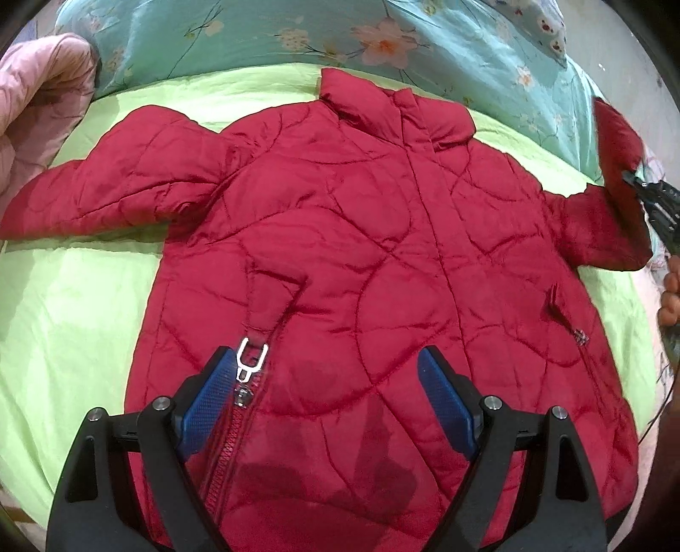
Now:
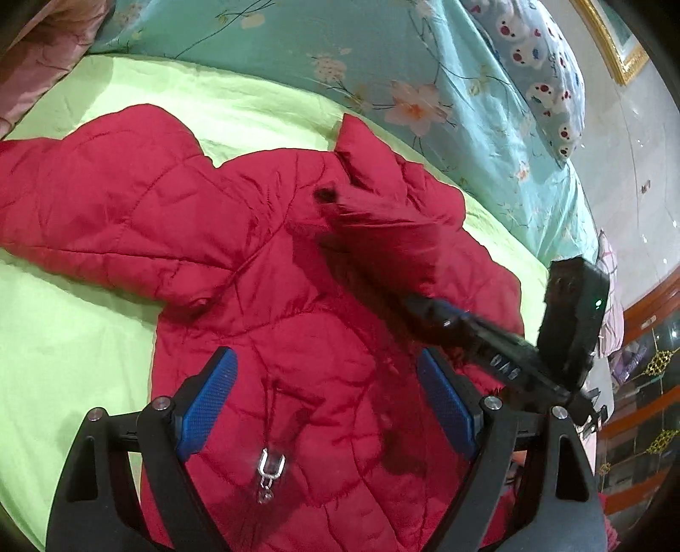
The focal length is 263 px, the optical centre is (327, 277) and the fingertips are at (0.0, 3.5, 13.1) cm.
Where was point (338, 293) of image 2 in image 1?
[328, 191]
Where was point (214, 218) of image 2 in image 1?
[196, 149]
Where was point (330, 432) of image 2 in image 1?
[327, 321]
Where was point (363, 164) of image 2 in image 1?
[344, 98]
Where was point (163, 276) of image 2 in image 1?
[159, 196]
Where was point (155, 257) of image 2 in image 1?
[153, 186]
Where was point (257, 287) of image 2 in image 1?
[242, 194]
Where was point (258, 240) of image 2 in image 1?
[239, 161]
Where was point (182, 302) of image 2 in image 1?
[172, 209]
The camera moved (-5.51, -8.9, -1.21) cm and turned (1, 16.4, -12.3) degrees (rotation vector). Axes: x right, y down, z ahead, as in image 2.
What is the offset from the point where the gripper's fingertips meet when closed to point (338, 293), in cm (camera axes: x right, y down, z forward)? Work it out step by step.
Same point in image 1: (328, 191)
Lens distortion: small
With the camera's turn undone = (328, 191) rotated by (-1, -16.4, 12.3) degrees = (270, 188)
Parallax in y = 188 - 293 = -105 px
Pixels from centre = 188 - 277 = -89 px
Depth = (focal length * move down - pixels from centre * move ahead) / parallax = (263 * (-8.9) - (-89) * (-1.21)) / (-105) = (-2340.7 - 107.69) / (-105) = -2448.39 / (-105) = 23.3 cm
Right of the camera = (x - centre x) * depth / focal length = (338 - 327) * 23.3 / 263 = 1.0 cm
Down from the camera = (y - centre y) * depth / focal length = (293 - 277) * 23.3 / 263 = 1.4 cm
Offset = (right, down, depth) - fingertips = (1.0, 1.4, 23.3) - (0.0, 3.5, 13.1) = (1.0, -2.1, 10.2) cm
Between the fingers? no
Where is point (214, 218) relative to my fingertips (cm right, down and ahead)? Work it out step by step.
Same point in image 1: (196, 149)
Lens distortion: too large to triangulate
Estimated depth: about 16.0 cm
Right of the camera: about -7.5 cm
Down from the camera: about -4.0 cm
Offset = (right, down, depth) - fingertips = (-7.5, -4.0, 16.0) - (0.0, 3.5, 13.1) = (-7.5, -7.5, 2.9) cm
Between the fingers? no
